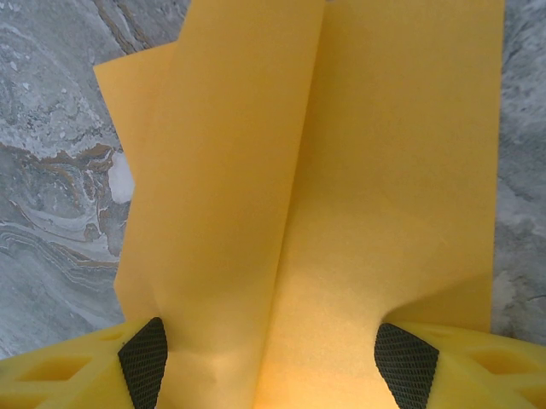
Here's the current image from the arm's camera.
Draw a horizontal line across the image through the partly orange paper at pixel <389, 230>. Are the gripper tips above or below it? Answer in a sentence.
The gripper tips appear below the partly orange paper at pixel <389, 230> in the image.

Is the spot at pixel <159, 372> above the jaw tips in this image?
No.

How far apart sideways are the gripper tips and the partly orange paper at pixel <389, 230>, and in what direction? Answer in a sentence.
The side offset from the fingertips to the partly orange paper at pixel <389, 230> works out to 2.6 centimetres right.

